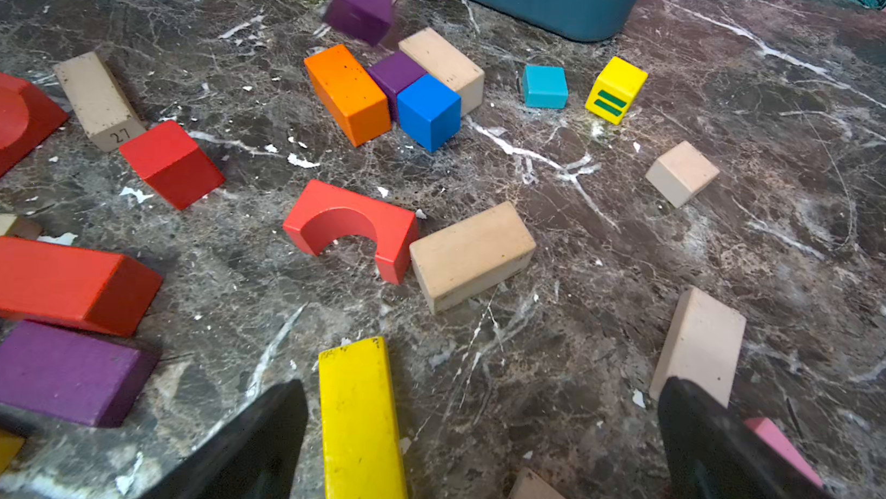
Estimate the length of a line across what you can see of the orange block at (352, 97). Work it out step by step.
True size ≈ 6.6 cm
Endpoints: (320, 52), (379, 135)
Apparent size = √((379 − 320)² + (135 − 52)²) = 102 px
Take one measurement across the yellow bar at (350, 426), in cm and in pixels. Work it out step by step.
True size ≈ 3.1 cm
Endpoints: (323, 429), (396, 423)
Apparent size = √((396 − 323)² + (429 − 423)²) = 73 px
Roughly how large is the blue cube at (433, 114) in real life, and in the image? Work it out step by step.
True size ≈ 4.2 cm
Endpoints: (406, 87), (453, 134)
Apparent size = √((453 − 406)² + (134 − 87)²) = 66 px
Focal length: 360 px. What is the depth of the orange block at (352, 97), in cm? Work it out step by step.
Depth = focal length × true size ÷ apparent size = 360 × 6.6 ÷ 102 = 23.3 cm
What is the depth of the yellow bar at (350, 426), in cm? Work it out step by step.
Depth = focal length × true size ÷ apparent size = 360 × 3.1 ÷ 73 = 15.3 cm
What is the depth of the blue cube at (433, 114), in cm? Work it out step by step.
Depth = focal length × true size ÷ apparent size = 360 × 4.2 ÷ 66 = 22.9 cm
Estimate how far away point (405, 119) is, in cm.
24.6
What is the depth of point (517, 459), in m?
0.166
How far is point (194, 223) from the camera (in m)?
0.210
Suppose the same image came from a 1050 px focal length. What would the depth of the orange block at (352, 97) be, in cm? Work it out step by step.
Depth = focal length × true size ÷ apparent size = 1050 × 6.6 ÷ 102 = 67.9 cm
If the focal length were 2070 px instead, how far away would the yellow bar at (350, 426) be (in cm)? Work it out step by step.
Depth = focal length × true size ÷ apparent size = 2070 × 3.1 ÷ 73 = 87.9 cm
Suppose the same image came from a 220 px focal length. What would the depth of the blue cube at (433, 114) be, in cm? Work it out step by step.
Depth = focal length × true size ÷ apparent size = 220 × 4.2 ÷ 66 = 14.0 cm
